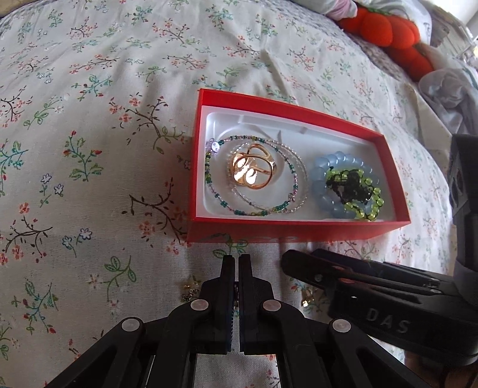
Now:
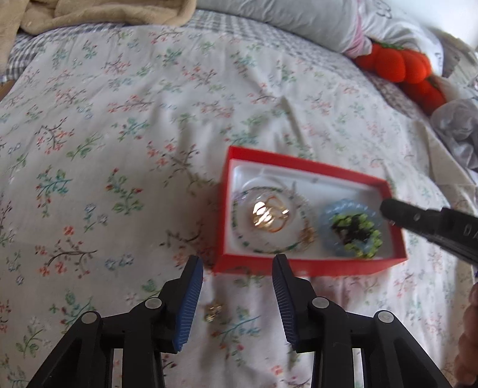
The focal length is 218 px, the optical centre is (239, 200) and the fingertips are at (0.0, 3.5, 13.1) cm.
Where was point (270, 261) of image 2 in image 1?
[254, 226]
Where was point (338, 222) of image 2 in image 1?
[334, 177]
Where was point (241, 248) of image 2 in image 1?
[218, 210]
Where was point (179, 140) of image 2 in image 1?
[145, 93]
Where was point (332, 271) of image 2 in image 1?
[326, 235]
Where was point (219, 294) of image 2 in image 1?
[196, 269]
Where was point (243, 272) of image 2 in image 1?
[223, 239]
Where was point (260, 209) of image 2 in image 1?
[240, 161]
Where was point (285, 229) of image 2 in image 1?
[272, 185]
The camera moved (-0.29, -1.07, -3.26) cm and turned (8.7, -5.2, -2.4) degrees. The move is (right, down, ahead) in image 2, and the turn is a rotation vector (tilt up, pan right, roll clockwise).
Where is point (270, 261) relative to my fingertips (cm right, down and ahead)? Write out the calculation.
Same point in image 1: (254, 226)
Lens distortion: small
Without the rotation = (254, 226) rotated by (-8.7, 5.2, 2.4) degrees = (273, 262)
Shift in x = 273 - 270 = 3 px, too small to triangulate
Depth ≈ 14.7 cm
Right of the camera = (x - centre x) · depth / focal length = (270 - 239) · 14.7 / 218 = 2.1 cm
Down from the camera = (y - centre y) · depth / focal length = (261 - 200) · 14.7 / 218 = 4.1 cm
Offset = (right, down, depth) - fingertips = (2.1, 4.1, 14.7) - (0.0, 3.5, 13.1) = (2.1, 0.6, 1.6) cm
Between the fingers? maybe
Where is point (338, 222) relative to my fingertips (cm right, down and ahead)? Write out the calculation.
Same point in image 1: (334, 177)
Lens distortion: too large to triangulate
Depth ≈ 18.2 cm
Right of the camera ≈ 9.0 cm
Down from the camera ≈ 1.9 cm
Offset = (right, down, depth) - fingertips = (9.0, 1.9, 18.2) - (0.0, 3.5, 13.1) = (9.0, -1.6, 5.1) cm
Between the fingers? no
